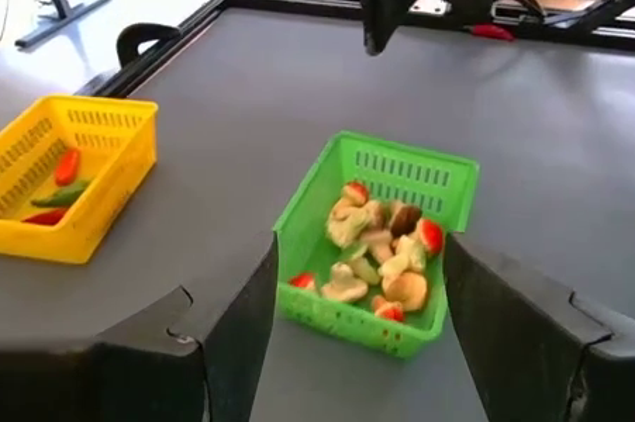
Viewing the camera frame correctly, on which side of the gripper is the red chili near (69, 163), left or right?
left

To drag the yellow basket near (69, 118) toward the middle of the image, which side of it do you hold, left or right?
right

